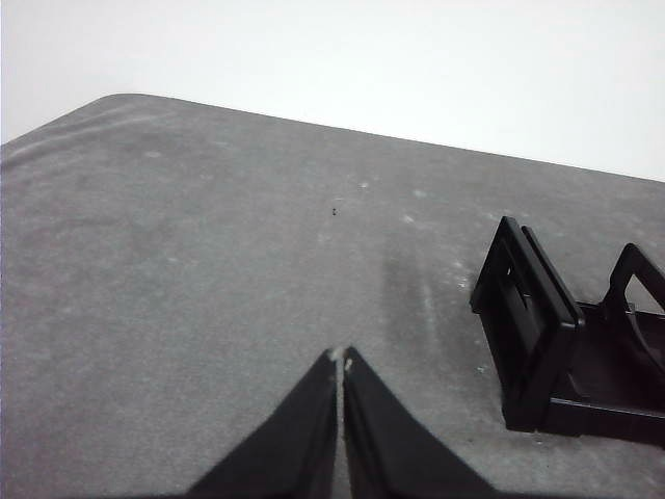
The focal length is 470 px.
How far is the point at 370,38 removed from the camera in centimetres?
64.4

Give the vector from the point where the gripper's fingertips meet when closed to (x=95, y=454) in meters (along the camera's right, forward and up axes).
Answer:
(-0.116, 0.100, -0.067)

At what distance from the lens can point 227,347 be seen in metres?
0.294

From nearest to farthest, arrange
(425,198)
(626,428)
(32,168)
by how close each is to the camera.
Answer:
1. (626,428)
2. (32,168)
3. (425,198)

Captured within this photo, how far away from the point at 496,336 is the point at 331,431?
0.818ft

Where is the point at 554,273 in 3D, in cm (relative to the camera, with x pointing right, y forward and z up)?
(12.3, 27.2, -1.4)

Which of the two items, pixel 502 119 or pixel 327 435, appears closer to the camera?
pixel 327 435

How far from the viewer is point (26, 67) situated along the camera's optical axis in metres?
0.698

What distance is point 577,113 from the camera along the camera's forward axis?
2.204 feet

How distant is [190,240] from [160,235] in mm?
26

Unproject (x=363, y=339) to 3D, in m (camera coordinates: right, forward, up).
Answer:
(0.015, 0.319, -0.061)

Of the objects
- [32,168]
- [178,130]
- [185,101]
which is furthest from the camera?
[185,101]

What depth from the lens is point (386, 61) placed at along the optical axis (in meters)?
0.657

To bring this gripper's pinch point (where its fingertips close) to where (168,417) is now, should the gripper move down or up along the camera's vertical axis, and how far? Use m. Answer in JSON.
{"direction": "down", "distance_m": 0.057}

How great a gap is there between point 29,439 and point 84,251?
167 mm

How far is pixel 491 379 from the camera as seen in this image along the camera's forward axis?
1.000 ft

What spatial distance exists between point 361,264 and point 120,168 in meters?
0.276

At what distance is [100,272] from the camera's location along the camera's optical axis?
33.9cm

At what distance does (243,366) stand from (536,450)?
0.566 ft

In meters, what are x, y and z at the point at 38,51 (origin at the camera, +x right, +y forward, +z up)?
(-0.437, 0.685, 0.289)

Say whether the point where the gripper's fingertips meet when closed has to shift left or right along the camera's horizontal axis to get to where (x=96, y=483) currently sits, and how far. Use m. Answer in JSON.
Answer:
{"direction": "left", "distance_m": 0.110}

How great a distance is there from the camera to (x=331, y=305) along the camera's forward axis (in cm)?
34.6

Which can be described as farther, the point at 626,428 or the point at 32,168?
the point at 32,168

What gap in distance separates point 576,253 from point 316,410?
45.8cm

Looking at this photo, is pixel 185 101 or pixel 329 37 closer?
pixel 329 37

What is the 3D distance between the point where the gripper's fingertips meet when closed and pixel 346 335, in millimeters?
199

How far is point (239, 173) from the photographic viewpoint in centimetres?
52.2
